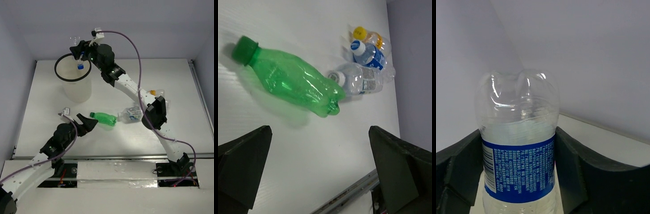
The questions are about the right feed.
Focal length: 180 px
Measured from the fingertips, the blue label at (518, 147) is 3.9 centimeters away.
